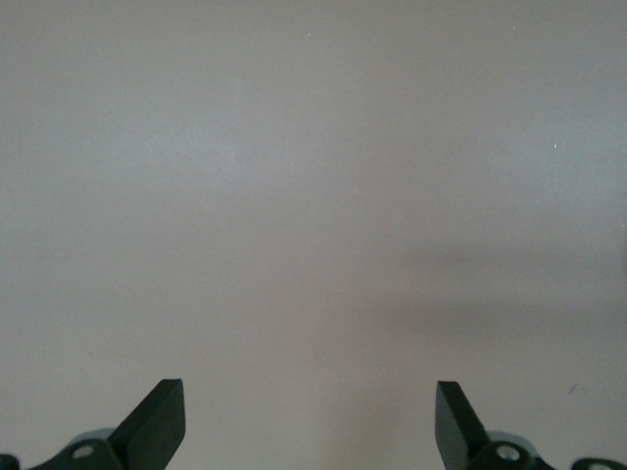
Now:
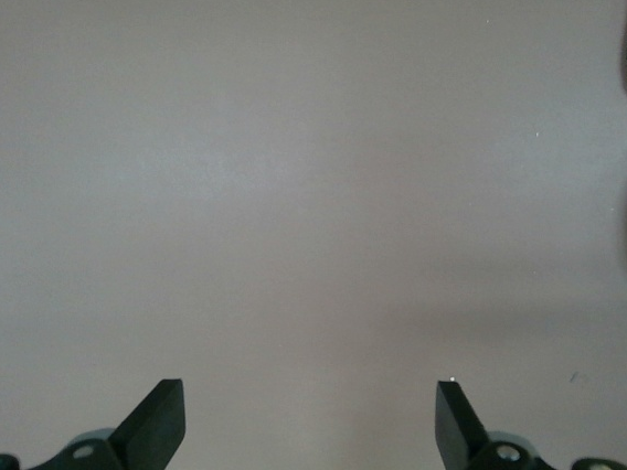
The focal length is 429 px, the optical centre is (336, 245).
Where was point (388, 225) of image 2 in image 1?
[399, 228]
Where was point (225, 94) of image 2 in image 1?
[241, 83]
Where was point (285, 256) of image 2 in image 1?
[293, 254]
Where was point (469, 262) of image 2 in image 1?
[479, 270]
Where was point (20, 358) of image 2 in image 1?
[11, 343]
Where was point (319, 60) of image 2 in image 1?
[340, 55]
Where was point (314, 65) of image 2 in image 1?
[334, 60]
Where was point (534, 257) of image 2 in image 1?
[544, 269]
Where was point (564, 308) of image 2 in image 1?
[569, 321]
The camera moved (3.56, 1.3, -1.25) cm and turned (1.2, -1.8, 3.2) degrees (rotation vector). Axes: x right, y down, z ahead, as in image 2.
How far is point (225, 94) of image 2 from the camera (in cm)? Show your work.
Match in image 1: (241, 83)
Lens distortion: small
Corrected for the turn = (241, 83) rotated by (-1.2, 1.8, -3.2) degrees = (247, 99)
Disparity in x = 247 - 225 = 22 px
Pixels from centre = 247 - 336 = -89 px
Depth = (focal length · move right - pixels from centre · move ahead) / disparity = (429 · 3.56 - (-89) · (-1.25)) / 22 = (1527.24 - 111.25) / 22 = 1415.99 / 22 = 64.4 cm
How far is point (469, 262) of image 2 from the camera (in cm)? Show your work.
Match in image 1: (479, 270)
Lens distortion: small
Corrected for the turn = (479, 270) rotated by (-1.2, 1.8, -3.2) degrees = (496, 271)
Disparity in x = 496 - 469 = 27 px
Pixels from centre = 496 - 336 = 160 px
Depth = (focal length · move right - pixels from centre · move ahead) / disparity = (429 · 3.56 - 160 · (-1.25)) / 27 = (1527.24 - (-200)) / 27 = 1727.24 / 27 = 64.0 cm
